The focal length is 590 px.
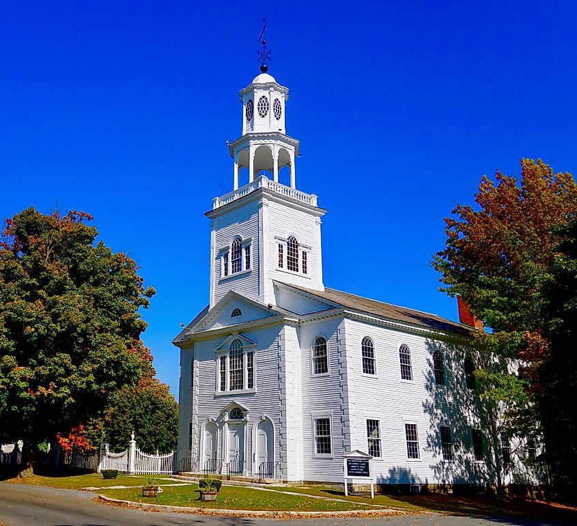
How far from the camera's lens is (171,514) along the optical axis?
56.0ft

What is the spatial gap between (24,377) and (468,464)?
22455 millimetres

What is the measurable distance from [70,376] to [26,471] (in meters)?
6.31

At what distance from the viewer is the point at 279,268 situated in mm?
32656

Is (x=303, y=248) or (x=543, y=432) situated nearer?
(x=543, y=432)

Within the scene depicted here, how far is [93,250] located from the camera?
29.7 m

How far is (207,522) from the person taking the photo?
15.6 m

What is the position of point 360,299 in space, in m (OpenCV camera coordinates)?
(4.27, 2.18, 35.34)

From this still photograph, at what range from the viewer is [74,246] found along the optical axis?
2925 cm

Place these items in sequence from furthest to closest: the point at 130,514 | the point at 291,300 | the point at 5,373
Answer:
the point at 291,300 → the point at 5,373 → the point at 130,514

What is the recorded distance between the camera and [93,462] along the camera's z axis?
3453 cm

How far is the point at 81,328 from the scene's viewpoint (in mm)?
27031

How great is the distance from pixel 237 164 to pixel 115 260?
389 inches

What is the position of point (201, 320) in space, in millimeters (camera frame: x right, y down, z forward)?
(-4888, 3252, 33438)

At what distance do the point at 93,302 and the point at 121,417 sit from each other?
13.5 metres

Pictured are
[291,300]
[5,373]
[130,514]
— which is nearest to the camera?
[130,514]

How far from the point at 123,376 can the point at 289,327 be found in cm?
849

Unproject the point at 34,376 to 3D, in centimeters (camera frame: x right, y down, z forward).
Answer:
(-1114, 496, 2602)

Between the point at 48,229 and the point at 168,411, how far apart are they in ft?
63.6

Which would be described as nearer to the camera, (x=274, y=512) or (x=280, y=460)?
(x=274, y=512)

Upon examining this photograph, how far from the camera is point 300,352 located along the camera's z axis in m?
29.4

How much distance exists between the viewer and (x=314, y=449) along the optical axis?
2750 centimetres

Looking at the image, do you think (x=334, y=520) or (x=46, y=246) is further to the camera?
(x=46, y=246)
